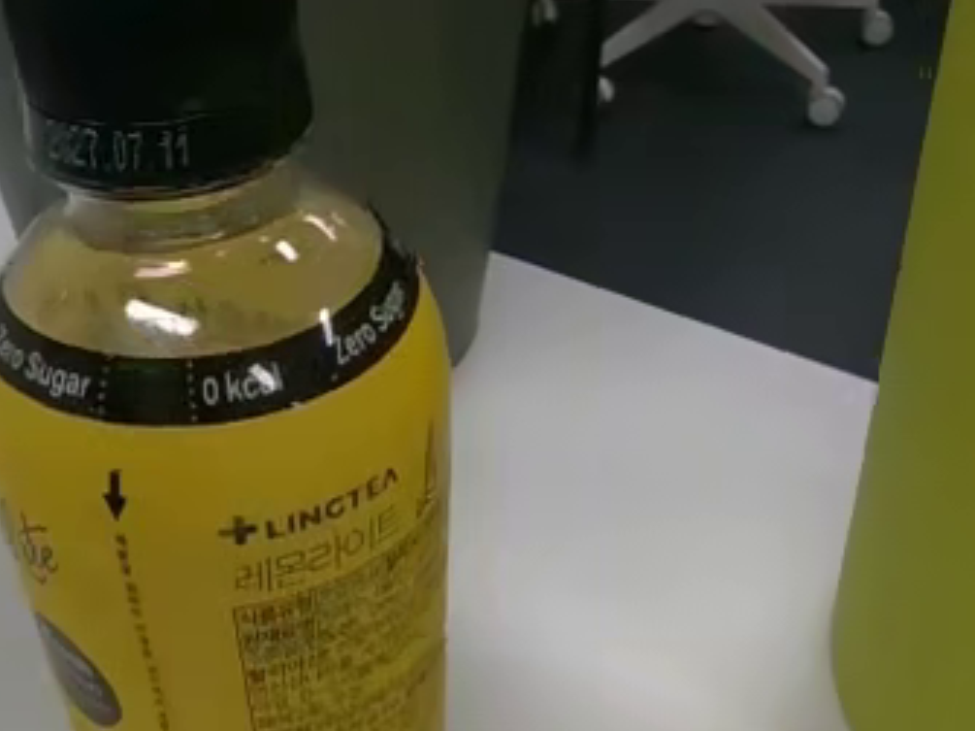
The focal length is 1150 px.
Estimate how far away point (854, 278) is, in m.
1.669
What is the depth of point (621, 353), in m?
0.400
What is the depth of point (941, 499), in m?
0.220
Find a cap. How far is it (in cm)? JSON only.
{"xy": [120, 39], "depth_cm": 10.9}
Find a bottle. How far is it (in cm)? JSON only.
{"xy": [213, 441], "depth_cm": 12.6}
